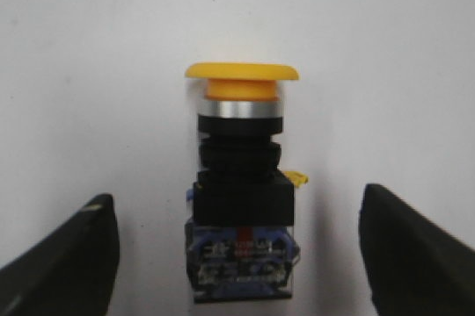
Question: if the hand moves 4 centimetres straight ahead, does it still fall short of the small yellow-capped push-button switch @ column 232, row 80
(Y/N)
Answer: N.

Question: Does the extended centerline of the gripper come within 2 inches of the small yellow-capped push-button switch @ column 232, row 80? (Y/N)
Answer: Y.

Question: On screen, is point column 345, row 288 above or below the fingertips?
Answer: Below.

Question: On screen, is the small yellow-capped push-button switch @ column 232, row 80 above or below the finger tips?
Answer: Above.

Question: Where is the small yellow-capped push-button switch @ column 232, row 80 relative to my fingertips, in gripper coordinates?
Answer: Left: 0.3 centimetres, up: 3.3 centimetres, forward: 2.5 centimetres.

